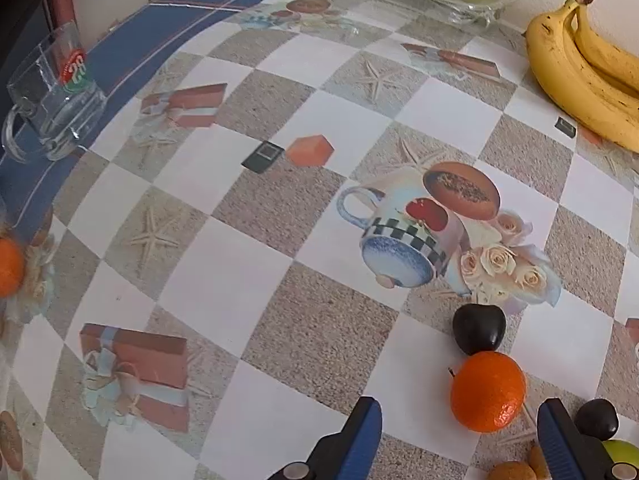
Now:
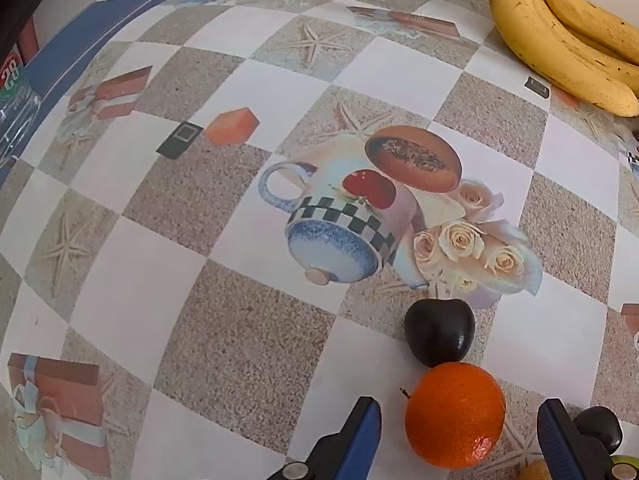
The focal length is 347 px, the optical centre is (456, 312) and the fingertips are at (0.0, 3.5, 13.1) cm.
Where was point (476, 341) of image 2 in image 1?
[505, 339]
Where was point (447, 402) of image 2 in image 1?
[481, 382]
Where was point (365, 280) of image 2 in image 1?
[422, 286]
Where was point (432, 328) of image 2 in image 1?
[474, 326]
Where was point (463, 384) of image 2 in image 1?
[495, 369]
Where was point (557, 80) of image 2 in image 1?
[583, 120]
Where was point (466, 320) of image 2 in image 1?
[499, 322]
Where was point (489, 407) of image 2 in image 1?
[513, 390]
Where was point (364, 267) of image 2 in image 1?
[422, 276]
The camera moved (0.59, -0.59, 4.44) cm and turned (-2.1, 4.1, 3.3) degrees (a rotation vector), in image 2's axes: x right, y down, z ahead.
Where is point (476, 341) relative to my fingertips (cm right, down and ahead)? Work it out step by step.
Match in image 1: (505, 339)
Lens distortion: small
Corrected for the turn = (505, 339) rotated by (2.1, -4.1, -3.3) degrees = (481, 324)
Shift in y = 324 - 341 = -17 px
Pixels from centre = 324 - 312 = 12 px
Depth = (focal length * move down - pixels from centre * move ahead) / shift = (347 * (-0.59) - 12 * 4.44) / (-17) = (-204.73 - 53.28) / (-17) = -258.01 / (-17) = 15.2 cm
Right of the camera = (x - centre x) * depth / focal length = (476 - 456) * 15.2 / 347 = 0.9 cm
Down from the camera = (y - centre y) * depth / focal length = (341 - 312) * 15.2 / 347 = 1.3 cm
Offset = (right, down, depth) - fingertips = (0.9, 1.3, 15.2) - (0.0, 3.5, 13.1) = (0.9, -2.2, 2.1) cm
Is that point where the fingertips would close? no
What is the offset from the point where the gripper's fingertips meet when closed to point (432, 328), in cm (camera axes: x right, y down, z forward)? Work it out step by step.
Match in image 1: (474, 326)
Lens distortion: small
Corrected for the turn = (474, 326) rotated by (2.1, -4.1, -3.3) degrees = (450, 313)
Shift in x = 450 - 432 = 18 px
Pixels from centre = 450 - 456 = -6 px
Depth = (focal length * move right - pixels from centre * move ahead) / shift = (347 * 0.59 - (-6) * 4.44) / 18 = (204.73 - (-26.64)) / 18 = 231.37 / 18 = 12.9 cm
Right of the camera = (x - centre x) * depth / focal length = (432 - 456) * 12.9 / 347 = -0.9 cm
Down from the camera = (y - centre y) * depth / focal length = (328 - 312) * 12.9 / 347 = 0.6 cm
Offset = (right, down, depth) - fingertips = (-0.9, 0.6, 12.9) - (0.0, 3.5, 13.1) = (-0.9, -2.9, -0.2) cm
Is that point where the fingertips would close? no
